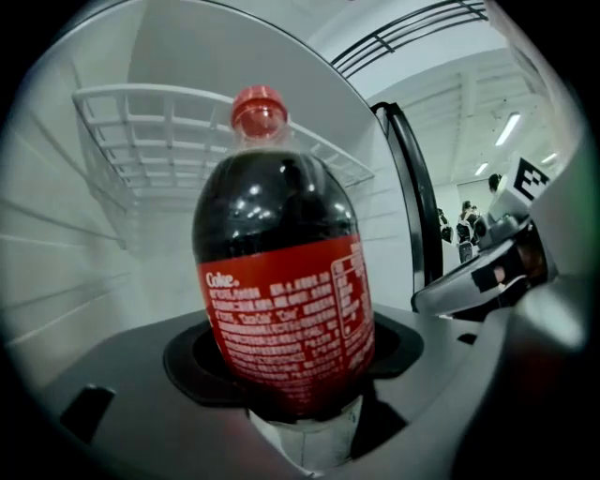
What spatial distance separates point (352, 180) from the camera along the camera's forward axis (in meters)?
0.24

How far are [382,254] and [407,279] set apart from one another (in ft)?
0.20

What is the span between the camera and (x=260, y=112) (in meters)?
0.07

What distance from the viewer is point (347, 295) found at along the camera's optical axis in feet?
0.18

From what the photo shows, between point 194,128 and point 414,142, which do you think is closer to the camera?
point 194,128

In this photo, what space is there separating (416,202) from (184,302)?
39.4cm

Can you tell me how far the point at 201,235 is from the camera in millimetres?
61

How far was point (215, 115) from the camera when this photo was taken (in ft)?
0.25

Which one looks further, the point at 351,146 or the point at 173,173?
the point at 351,146

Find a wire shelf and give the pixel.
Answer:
[169, 141]

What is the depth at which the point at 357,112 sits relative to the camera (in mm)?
191

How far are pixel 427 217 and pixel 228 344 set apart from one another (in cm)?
28.9

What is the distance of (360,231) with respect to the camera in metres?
0.26

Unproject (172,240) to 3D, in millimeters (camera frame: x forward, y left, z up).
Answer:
(164, 183, -5)

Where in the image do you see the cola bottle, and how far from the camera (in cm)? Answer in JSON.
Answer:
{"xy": [281, 300], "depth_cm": 4.8}

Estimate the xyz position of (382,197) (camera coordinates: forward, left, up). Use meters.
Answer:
(0.222, -0.145, 0.070)

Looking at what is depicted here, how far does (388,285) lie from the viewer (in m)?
0.22

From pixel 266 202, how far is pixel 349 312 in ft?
0.19
